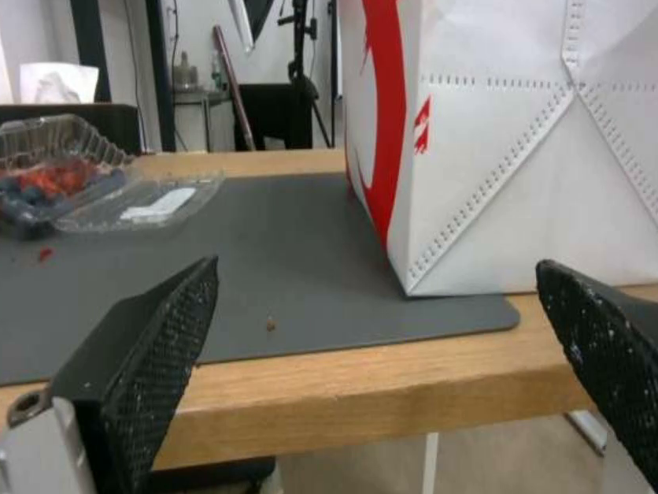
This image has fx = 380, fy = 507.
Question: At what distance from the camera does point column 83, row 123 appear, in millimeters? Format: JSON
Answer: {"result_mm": 504}

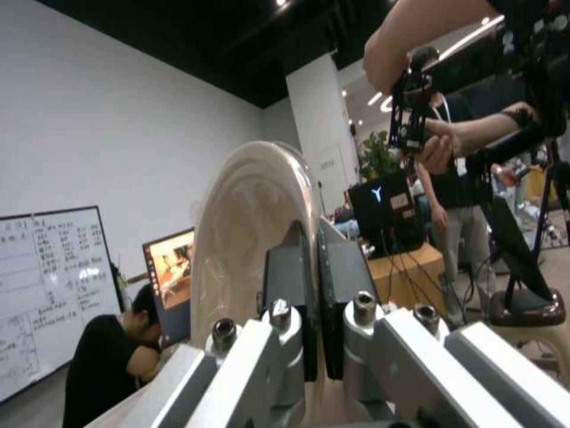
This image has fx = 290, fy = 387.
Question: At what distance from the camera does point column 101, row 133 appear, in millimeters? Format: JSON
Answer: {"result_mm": 2882}

